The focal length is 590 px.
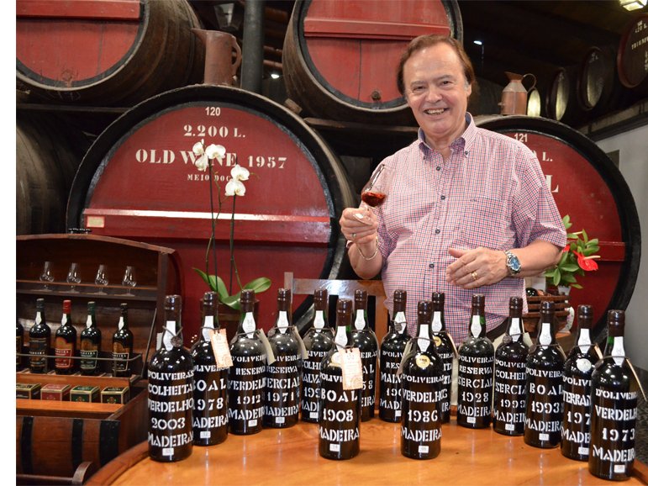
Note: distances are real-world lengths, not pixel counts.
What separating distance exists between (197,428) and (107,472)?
0.17m

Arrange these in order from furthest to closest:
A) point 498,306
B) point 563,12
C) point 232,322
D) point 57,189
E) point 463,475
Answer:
point 563,12 > point 57,189 > point 232,322 > point 498,306 > point 463,475

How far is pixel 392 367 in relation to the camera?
4.22 feet

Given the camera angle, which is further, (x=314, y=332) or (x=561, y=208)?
(x=561, y=208)

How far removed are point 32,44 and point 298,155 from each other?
118 cm

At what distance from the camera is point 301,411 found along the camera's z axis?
4.31 ft

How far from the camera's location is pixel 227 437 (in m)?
1.20

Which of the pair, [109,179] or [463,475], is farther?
[109,179]

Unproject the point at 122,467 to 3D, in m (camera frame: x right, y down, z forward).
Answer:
(-0.35, 0.40, 1.08)

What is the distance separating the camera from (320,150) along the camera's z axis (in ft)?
7.69

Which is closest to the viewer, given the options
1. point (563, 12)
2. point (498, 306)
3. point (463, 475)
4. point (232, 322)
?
point (463, 475)

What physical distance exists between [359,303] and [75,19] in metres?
1.95

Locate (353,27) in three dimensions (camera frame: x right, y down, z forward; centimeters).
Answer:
(12, -89, 243)

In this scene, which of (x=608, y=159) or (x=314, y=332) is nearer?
(x=314, y=332)

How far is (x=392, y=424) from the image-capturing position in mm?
1272

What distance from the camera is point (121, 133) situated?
2.42 m

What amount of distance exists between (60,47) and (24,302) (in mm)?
1039

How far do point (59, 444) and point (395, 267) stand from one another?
97 centimetres

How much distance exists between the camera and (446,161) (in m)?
1.75

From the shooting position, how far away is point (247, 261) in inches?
95.3

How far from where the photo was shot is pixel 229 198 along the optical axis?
2.39 m

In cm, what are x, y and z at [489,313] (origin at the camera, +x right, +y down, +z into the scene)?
(47, 20, 165)

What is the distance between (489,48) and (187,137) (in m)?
3.44
